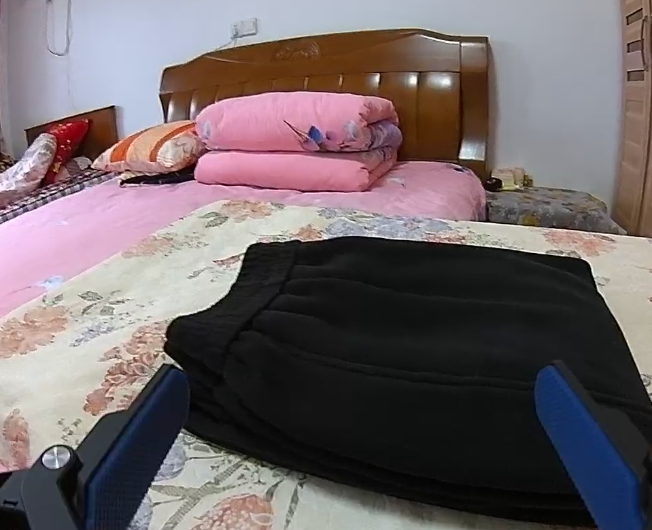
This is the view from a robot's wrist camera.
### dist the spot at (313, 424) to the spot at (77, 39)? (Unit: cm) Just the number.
341

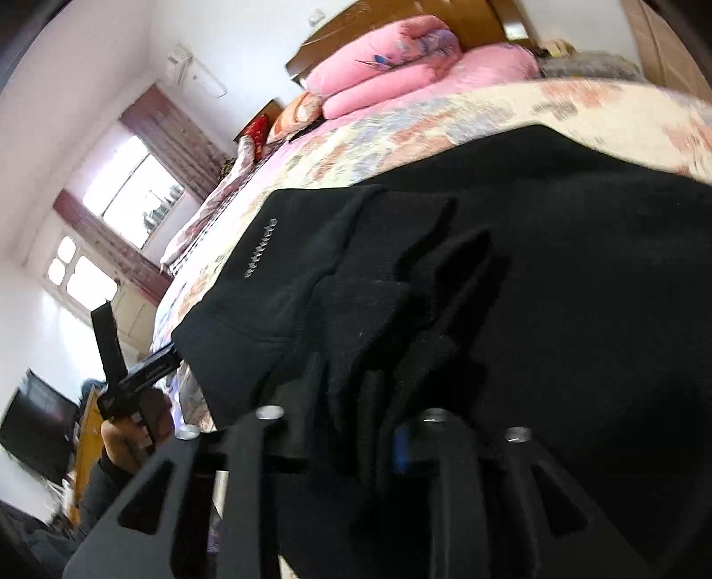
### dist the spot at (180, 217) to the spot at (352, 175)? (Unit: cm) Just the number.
423

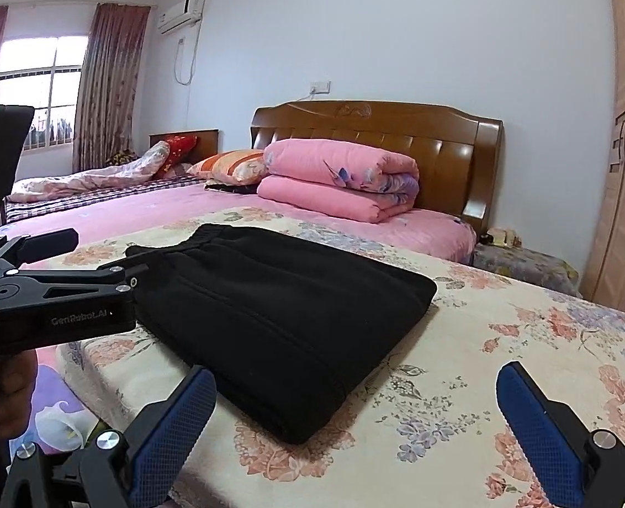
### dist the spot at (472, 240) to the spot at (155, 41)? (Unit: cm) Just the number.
431

